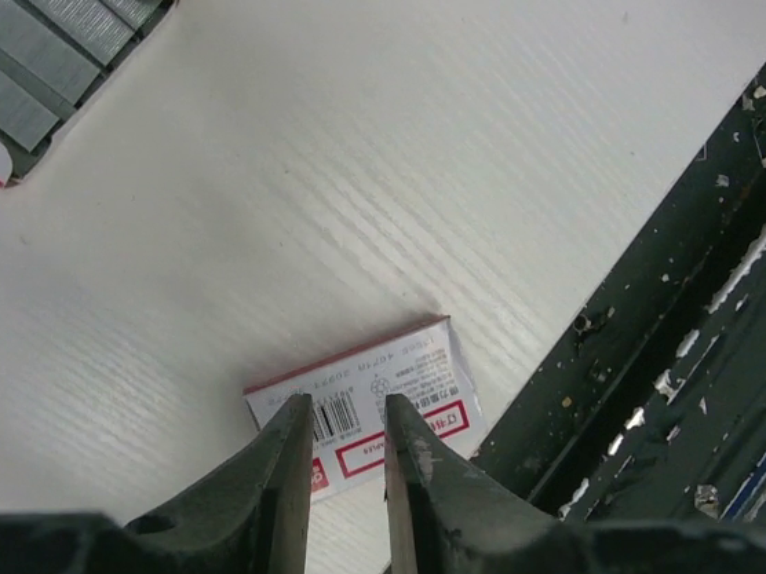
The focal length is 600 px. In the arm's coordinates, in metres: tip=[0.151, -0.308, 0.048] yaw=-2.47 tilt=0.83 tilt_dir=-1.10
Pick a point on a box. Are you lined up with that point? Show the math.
Box: pixel (408, 364)
Where the gripper would land, going straight down: (327, 388)
Error right in the picture ≈ 0.026 m
Error up in the picture ≈ 0.006 m
Picture right, in the arm's axes = (cos(yaw), sin(yaw)) = (cos(-2.47), sin(-2.47)) = (-0.783, -0.622)
Picture up, in the arm's axes = (-sin(yaw), cos(yaw)) = (0.622, -0.783)
Move = error right × picture right + error up × picture up = 0.026 × (-0.783, -0.622) + 0.006 × (0.622, -0.783) = (-0.017, -0.021) m
Target = tip + move = (0.151, -0.308) + (-0.017, -0.021) = (0.134, -0.329) m
Length of the move = √((-0.017)² + (-0.021)²) = 0.027 m
Lined up (within 0.02 m)? 0.027 ≥ 0.02, so no
